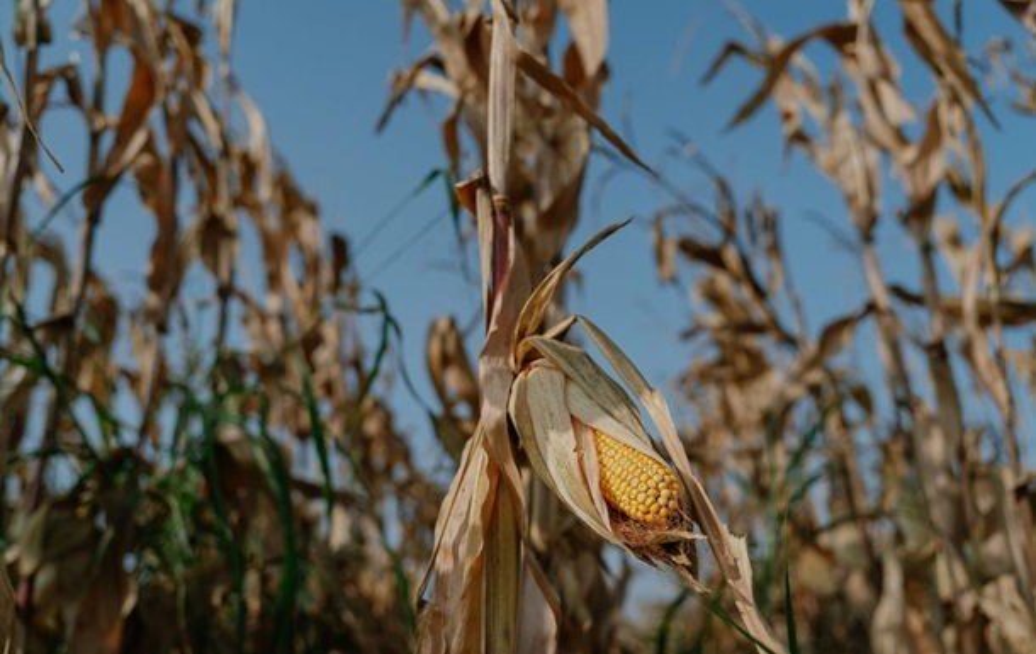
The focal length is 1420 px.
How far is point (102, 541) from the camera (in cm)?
223.1
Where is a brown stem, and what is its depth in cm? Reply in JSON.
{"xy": [68, 335], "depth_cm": 234.6}
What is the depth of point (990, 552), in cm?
259.3
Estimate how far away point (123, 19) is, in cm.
264.5
